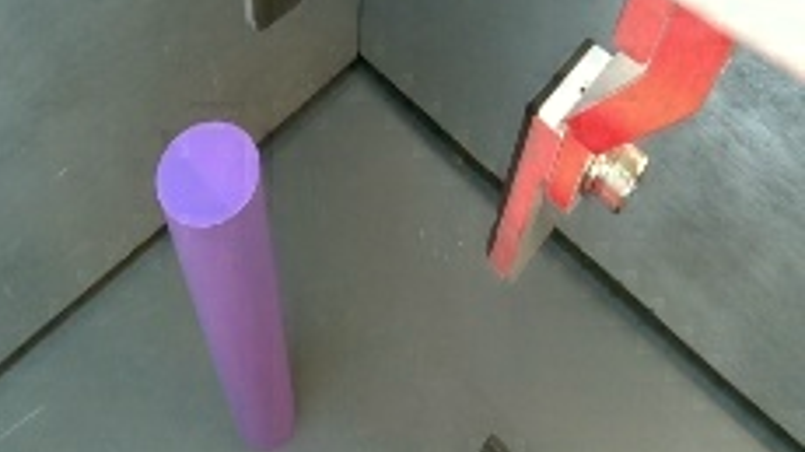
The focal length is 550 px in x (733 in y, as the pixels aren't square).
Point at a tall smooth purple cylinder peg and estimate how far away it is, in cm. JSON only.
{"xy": [208, 187], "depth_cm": 16.7}
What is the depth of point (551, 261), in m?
0.336
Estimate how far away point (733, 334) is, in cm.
28.8
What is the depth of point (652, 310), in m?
0.308
